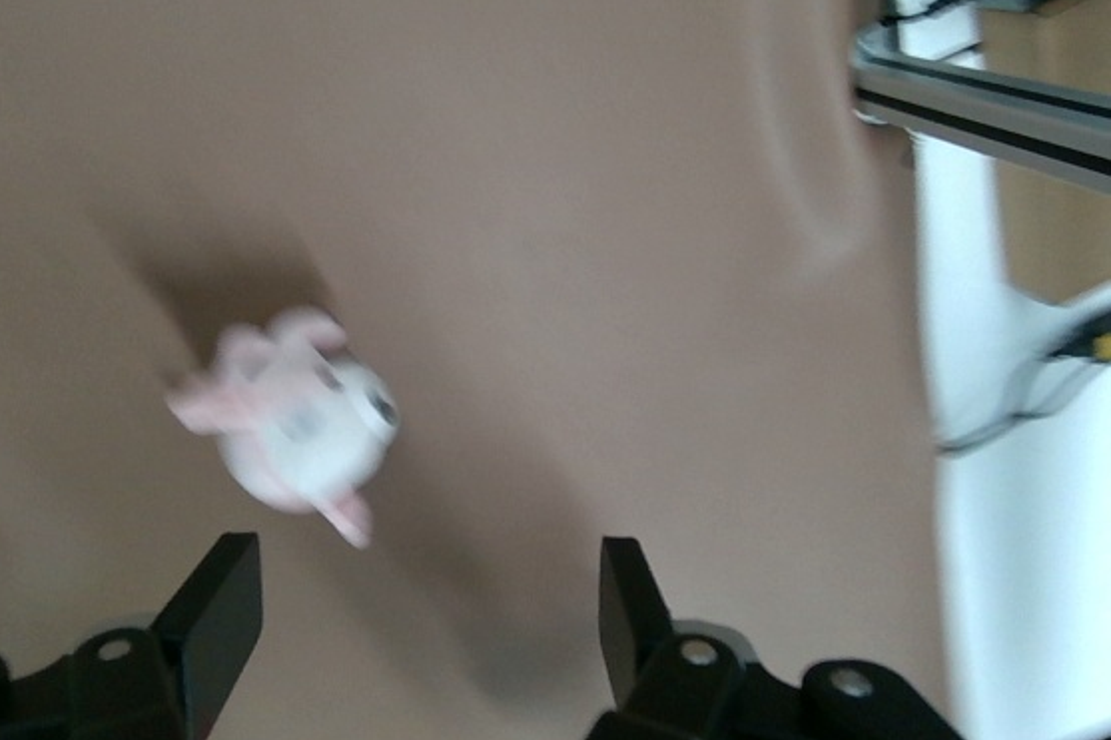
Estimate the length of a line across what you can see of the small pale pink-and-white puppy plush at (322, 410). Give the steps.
Real size ≈ 11.7 cm
Edges: (245, 488), (366, 367)
Apparent size = √((366 − 245)² + (488 − 367)²) = 171 px
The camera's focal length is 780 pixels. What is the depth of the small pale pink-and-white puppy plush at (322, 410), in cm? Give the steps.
Distance = focal length × real size ÷ apparent size = 780 × 11.7 ÷ 171 = 53.4 cm
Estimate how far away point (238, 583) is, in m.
0.14
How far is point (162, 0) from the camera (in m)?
0.50
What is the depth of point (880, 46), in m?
0.61
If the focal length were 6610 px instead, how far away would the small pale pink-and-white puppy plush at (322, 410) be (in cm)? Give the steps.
Distance = focal length × real size ÷ apparent size = 6610 × 11.7 ÷ 171 = 452.3 cm
